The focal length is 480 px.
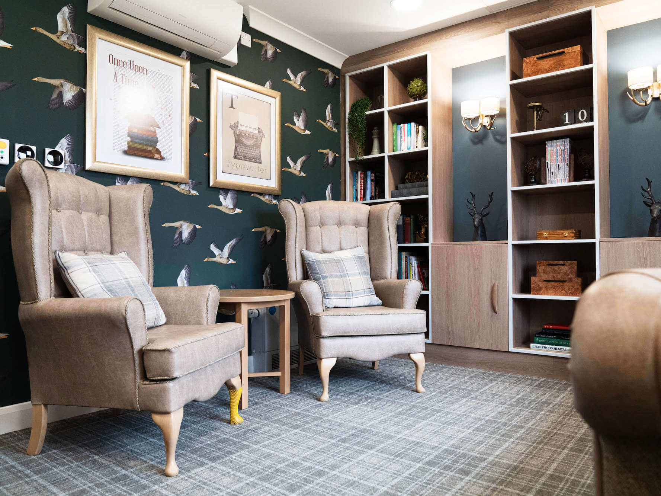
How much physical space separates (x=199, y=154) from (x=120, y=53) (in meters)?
0.74

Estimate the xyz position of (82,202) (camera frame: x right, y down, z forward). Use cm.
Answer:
(-117, -21, 224)

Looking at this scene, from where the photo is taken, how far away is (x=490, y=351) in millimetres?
3437

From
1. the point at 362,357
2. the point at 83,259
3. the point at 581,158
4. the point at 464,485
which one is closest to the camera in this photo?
the point at 464,485

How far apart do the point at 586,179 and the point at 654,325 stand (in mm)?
3113

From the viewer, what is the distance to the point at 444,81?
3.95 meters

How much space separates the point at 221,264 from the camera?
3268mm

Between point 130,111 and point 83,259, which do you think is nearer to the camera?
point 83,259

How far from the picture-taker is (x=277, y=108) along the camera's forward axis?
12.0 feet

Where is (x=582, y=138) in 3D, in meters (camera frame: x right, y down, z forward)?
(1.79, -0.78, 3.44)

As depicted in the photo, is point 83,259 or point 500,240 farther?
point 500,240

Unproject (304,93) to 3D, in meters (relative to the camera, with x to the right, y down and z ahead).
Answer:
(-0.21, -1.27, 3.94)

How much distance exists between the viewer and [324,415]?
7.87ft

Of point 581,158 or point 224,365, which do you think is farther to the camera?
point 581,158

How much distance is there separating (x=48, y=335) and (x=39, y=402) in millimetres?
296

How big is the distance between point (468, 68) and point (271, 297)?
2680 mm

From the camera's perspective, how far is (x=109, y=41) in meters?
2.65

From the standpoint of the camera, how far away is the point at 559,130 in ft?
10.6

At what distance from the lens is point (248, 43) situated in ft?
11.4

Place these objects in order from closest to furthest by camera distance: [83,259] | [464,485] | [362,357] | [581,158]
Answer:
[464,485], [83,259], [362,357], [581,158]

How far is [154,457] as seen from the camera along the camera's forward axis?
6.18 feet

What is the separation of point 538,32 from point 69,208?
10.5 feet

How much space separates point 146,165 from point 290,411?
1632 millimetres
